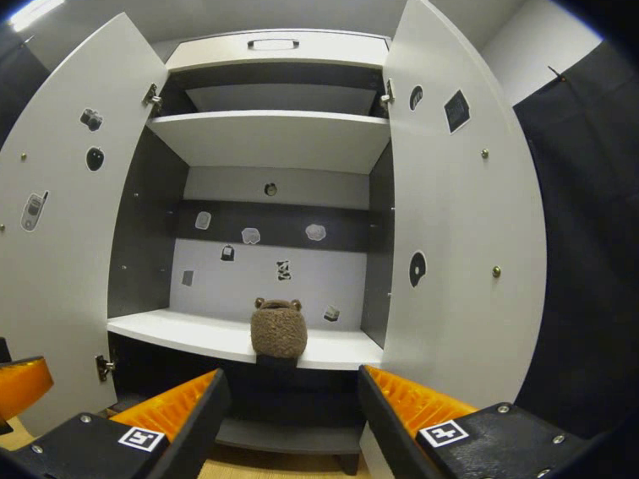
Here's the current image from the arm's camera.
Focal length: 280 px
1. How far away does point <128, 414> sit from the point where this was shot?
6.8 centimetres
2. Work out which of point <156, 364> and point <489, 363> is closer to the camera.
point <489, 363>
3. the depth at point <404, 74>?
33.6 centimetres
